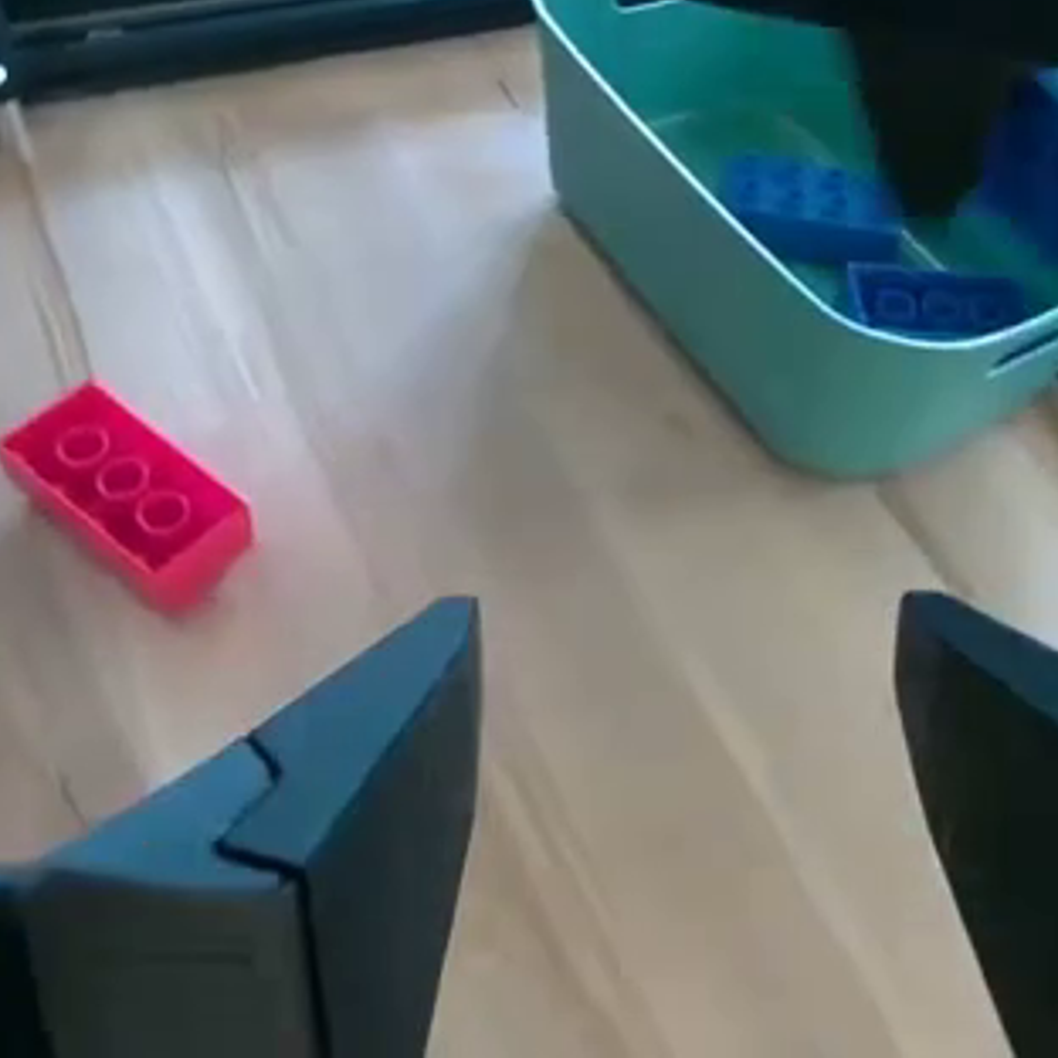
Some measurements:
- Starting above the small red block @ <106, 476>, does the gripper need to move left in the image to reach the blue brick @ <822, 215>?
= no
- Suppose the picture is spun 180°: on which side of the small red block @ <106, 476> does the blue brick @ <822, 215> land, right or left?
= left
